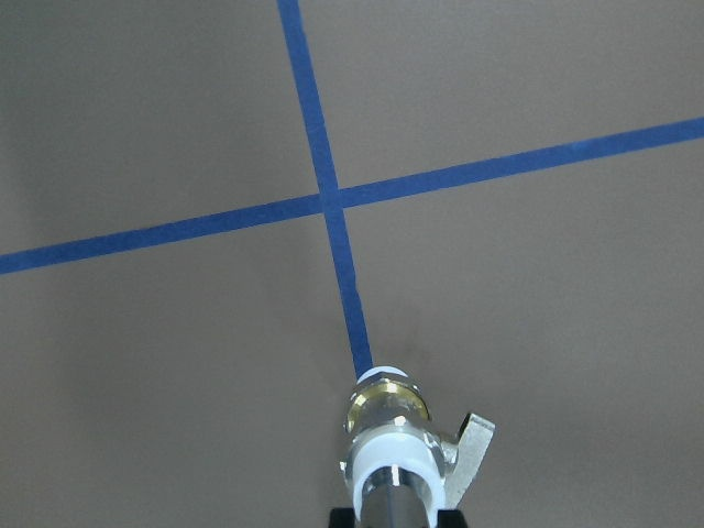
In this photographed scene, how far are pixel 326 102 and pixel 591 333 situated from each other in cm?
18.1

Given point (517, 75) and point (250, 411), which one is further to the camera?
point (250, 411)

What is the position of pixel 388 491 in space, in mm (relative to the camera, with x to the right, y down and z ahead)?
(12, 73, 161)

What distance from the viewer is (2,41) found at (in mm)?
253

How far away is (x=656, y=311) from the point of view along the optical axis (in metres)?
0.261

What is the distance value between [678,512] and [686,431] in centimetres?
4.7

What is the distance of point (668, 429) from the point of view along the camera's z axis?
0.884ft

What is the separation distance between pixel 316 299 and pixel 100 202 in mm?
122

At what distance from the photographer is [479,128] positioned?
252mm

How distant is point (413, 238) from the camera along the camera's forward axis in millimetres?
260

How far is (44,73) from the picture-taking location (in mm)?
255

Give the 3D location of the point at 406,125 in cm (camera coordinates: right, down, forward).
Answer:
(2.7, -6.8, 25.3)

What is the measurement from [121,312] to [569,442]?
25.0 cm

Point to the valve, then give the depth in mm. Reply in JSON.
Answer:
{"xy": [386, 419], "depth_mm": 199}

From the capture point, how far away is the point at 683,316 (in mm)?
261

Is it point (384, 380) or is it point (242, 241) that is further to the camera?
point (242, 241)

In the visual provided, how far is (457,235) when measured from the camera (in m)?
0.260

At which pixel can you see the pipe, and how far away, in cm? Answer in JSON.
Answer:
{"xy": [391, 491], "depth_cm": 16.1}
